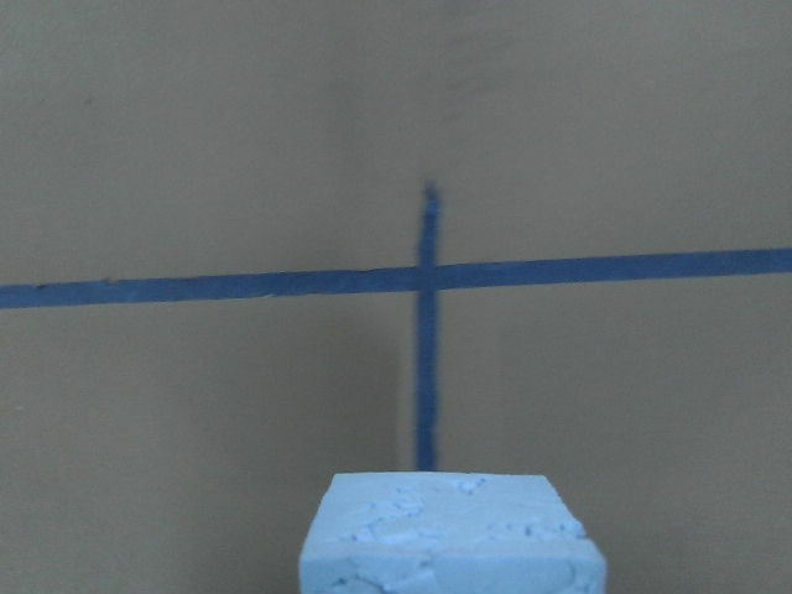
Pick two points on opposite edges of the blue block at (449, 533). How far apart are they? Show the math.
Actual size ≈ 6.2 cm
Edges: (309, 533), (584, 533)
Apparent size = 584 - 309 = 275 px
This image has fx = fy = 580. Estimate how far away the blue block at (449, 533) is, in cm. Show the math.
Depth = focal length * actual size / apparent size = 580 * 6.2 / 275 = 13.1 cm
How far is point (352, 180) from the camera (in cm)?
23.8
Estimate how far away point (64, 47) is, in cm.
24.3
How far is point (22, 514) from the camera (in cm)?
24.5
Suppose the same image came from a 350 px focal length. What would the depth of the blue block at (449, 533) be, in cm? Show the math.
Depth = focal length * actual size / apparent size = 350 * 6.2 / 275 = 7.9 cm
